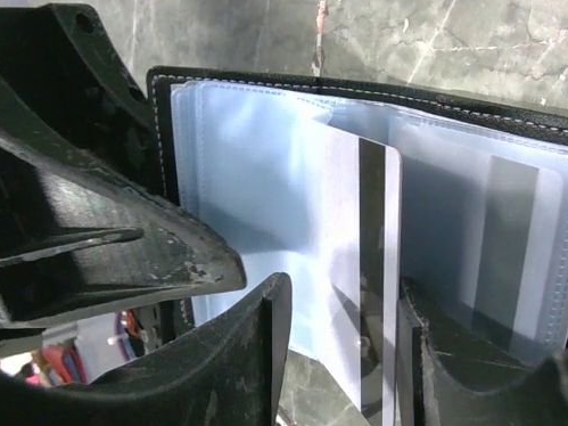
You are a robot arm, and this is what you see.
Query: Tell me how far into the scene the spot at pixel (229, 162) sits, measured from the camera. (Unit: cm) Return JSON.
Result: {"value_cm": 17.8}
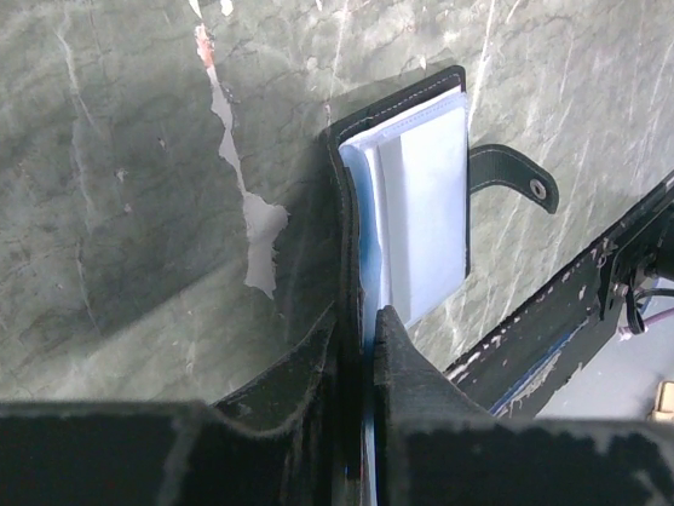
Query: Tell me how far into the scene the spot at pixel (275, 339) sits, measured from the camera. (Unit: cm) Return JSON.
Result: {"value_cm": 19.3}
